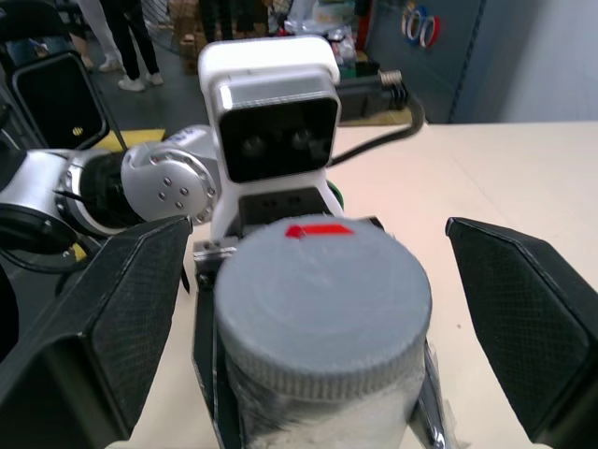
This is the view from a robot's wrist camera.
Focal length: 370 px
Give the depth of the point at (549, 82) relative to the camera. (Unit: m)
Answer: about 0.895 metres
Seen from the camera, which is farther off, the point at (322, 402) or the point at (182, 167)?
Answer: the point at (182, 167)
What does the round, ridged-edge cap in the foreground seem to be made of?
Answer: Grey plastic
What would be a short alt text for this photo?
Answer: Robot gripper above a lidded jar
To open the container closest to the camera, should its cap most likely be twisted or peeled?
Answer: Twisted
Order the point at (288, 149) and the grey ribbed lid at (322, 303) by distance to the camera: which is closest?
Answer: the grey ribbed lid at (322, 303)
